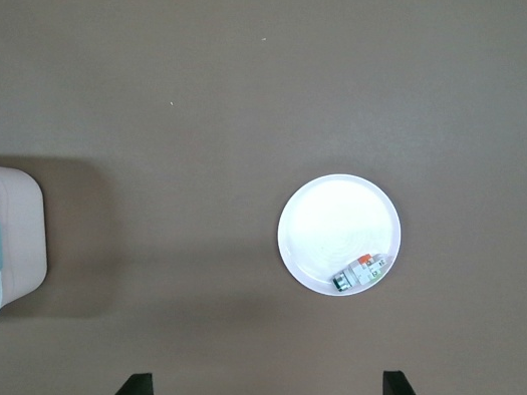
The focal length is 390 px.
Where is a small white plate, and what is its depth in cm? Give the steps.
Pixel: (339, 219)
Edges: (278, 235), (400, 235)
Apparent span = 400 − 278 = 122 px
Actual span ≈ 18.3 cm
Distance from the camera = focal length × actual span ÷ apparent span = 390 × 18.3 ÷ 122 = 58.5 cm
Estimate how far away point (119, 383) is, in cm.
64.4
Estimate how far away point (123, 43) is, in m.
0.57
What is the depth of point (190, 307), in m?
0.62
